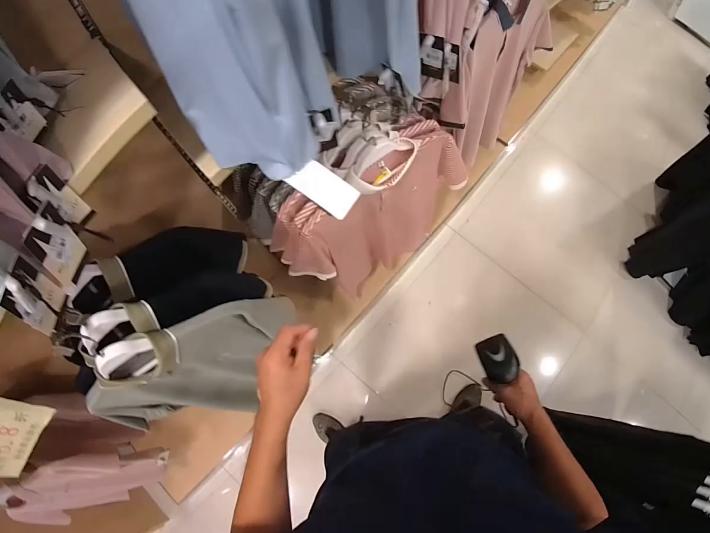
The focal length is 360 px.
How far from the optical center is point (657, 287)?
1439 millimetres

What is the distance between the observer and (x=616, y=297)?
1.475 metres

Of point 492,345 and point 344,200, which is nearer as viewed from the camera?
point 344,200

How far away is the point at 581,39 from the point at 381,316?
96.10 inches

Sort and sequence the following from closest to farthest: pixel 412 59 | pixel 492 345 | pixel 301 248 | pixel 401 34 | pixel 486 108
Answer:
pixel 401 34 → pixel 412 59 → pixel 492 345 → pixel 301 248 → pixel 486 108

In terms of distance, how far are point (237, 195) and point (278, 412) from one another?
652 mm

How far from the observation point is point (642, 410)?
1273mm

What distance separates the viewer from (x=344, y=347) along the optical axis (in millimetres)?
1542

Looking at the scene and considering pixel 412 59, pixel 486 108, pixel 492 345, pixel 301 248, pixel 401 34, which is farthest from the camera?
pixel 486 108

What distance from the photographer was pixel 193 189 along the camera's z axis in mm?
874

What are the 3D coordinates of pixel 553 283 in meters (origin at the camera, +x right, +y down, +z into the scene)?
(0.946, 0.103, 1.561)

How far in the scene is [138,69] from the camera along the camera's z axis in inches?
20.05

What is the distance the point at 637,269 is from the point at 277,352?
1893 millimetres

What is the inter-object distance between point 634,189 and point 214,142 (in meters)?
2.179

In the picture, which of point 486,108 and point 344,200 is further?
point 486,108

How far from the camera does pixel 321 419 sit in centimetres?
148.0

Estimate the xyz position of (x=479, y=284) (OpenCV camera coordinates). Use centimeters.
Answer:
(56.7, 9.2, 159.9)

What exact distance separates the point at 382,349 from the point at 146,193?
1.139 meters

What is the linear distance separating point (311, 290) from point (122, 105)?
50.25 inches

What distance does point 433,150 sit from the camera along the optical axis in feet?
2.814

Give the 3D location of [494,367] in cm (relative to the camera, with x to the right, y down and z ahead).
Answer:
(25.1, 19.2, 61.8)

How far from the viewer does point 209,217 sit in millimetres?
959
